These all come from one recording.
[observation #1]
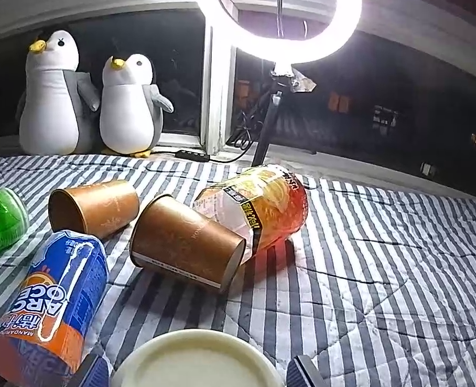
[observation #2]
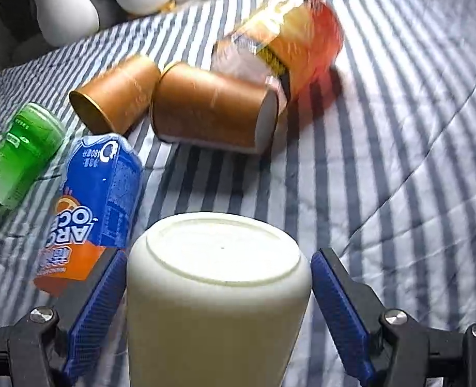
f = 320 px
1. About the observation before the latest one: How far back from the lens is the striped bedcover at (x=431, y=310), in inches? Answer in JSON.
{"estimate_in": 11.3}
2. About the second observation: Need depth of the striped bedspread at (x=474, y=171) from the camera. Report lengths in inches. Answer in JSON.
{"estimate_in": 7.7}
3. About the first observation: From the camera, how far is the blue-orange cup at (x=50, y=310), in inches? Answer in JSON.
{"estimate_in": 6.5}
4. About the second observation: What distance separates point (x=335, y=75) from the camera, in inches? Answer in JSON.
{"estimate_in": 11.3}
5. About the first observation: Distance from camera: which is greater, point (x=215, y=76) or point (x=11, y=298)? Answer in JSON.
{"estimate": "point (x=215, y=76)"}
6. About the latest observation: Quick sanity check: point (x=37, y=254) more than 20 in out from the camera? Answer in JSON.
{"estimate": false}
